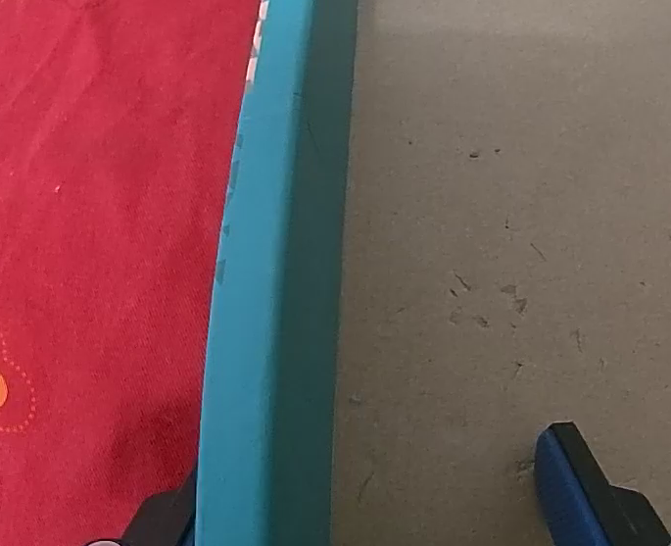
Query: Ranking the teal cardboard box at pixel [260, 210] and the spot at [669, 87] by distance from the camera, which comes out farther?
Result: spot at [669, 87]
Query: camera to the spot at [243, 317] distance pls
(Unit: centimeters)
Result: 8.6
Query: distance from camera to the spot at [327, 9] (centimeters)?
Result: 12.6
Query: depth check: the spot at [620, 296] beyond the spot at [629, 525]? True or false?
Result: true
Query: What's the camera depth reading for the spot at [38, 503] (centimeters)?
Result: 13.7
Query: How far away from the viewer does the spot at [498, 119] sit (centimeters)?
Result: 15.8
